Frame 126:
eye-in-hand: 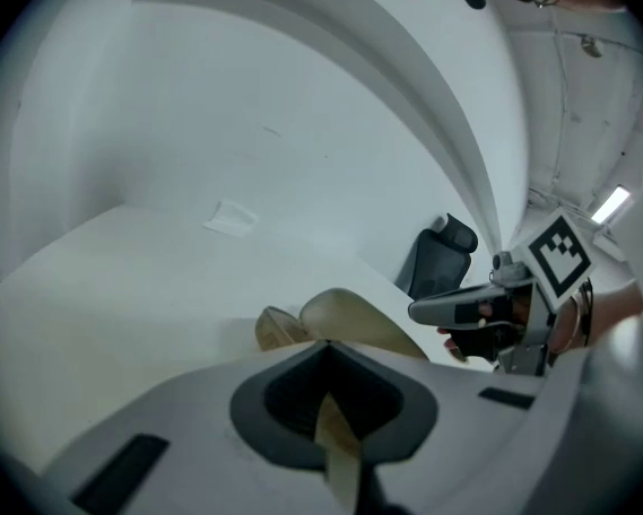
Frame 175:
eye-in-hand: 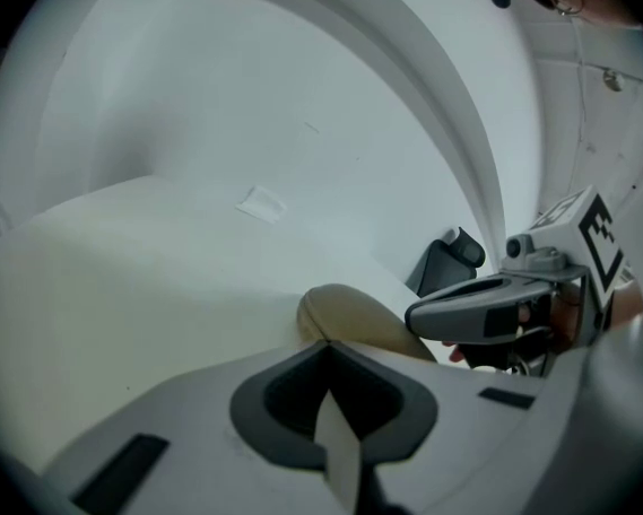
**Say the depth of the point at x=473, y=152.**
About 590 millimeters

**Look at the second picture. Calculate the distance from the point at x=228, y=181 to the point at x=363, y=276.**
About 443 millimeters

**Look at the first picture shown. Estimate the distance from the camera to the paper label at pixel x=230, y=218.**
About 442 millimeters

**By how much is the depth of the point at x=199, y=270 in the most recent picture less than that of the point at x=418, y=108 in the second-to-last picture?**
319 millimeters

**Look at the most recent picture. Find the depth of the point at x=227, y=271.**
About 199 millimeters

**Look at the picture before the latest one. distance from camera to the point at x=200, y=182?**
About 368 millimeters

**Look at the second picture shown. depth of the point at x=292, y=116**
About 372 millimeters

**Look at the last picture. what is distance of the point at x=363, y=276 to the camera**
About 442 millimeters

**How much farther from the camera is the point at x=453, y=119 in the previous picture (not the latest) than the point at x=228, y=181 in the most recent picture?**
70 millimeters

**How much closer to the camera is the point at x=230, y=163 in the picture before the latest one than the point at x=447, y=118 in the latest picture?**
118 millimeters

